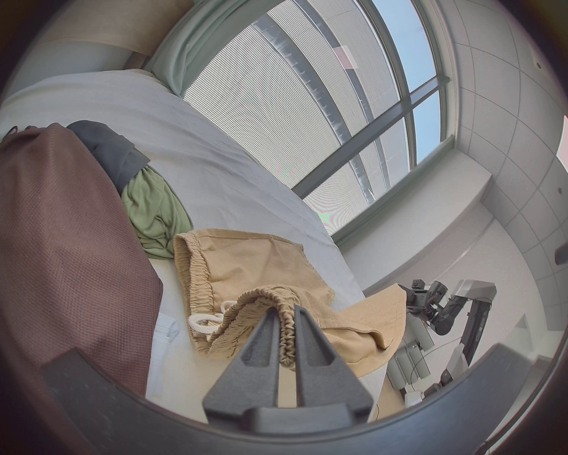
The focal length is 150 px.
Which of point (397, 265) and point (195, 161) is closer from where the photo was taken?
point (195, 161)

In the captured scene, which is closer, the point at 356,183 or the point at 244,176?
the point at 244,176

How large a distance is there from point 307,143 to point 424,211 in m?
1.825

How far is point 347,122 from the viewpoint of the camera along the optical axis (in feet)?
3.942

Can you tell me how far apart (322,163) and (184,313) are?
1.591m

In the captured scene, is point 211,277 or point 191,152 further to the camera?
point 191,152

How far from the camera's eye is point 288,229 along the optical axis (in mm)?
622

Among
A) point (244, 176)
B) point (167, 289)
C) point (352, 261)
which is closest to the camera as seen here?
point (167, 289)

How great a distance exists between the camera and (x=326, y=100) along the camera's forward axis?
1006mm

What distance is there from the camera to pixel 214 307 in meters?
0.159

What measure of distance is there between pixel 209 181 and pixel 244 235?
17.3cm

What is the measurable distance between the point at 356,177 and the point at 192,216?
5.865 ft

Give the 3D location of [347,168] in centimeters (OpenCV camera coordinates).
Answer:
(68.4, -63.0, 150.3)

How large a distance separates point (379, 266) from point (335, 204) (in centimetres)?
102.4

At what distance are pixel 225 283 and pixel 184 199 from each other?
7.01 inches

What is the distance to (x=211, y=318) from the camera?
13.1cm

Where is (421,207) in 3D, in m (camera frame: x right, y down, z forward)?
(1.892, -0.275, 1.657)

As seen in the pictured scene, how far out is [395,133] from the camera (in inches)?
53.34

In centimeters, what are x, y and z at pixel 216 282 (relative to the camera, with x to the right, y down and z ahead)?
(-8.7, 7.1, 18.5)

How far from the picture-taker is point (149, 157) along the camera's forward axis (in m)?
0.222

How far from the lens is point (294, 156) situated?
1.318 m

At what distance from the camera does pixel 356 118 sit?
1.188 meters

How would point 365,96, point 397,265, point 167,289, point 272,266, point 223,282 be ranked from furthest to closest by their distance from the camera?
point 397,265 > point 365,96 > point 272,266 > point 223,282 > point 167,289
